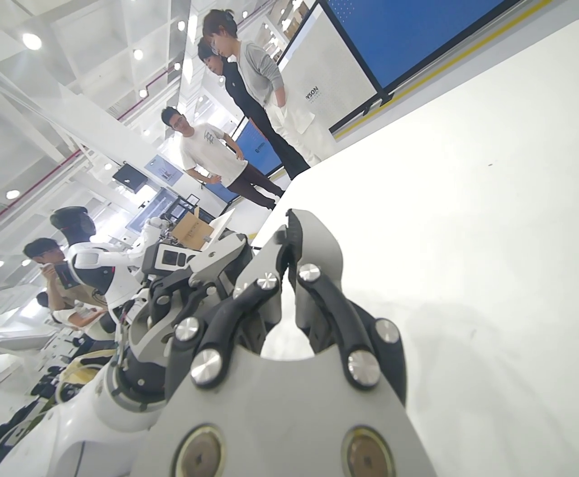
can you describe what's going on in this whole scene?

a grey and black gripper with its fingers close together is held over a mostly empty white table. several people are standing around in a bright indoor space with ceiling lights, and there's a white robot off to the left. the view is tilted, and big blue screens or panels show up in the background.

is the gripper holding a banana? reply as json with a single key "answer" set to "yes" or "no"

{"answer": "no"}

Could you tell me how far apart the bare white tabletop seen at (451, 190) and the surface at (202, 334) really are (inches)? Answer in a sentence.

My estimate is 11.0 inches.

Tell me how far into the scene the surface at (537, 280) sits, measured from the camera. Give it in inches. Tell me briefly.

Approximately 5.6 inches.

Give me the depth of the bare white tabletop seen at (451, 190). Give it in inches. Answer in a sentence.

That's 9.3 inches.

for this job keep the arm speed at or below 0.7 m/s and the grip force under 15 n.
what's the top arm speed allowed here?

0.7 m/s

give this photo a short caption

robot gripper over a white table in a busy lab

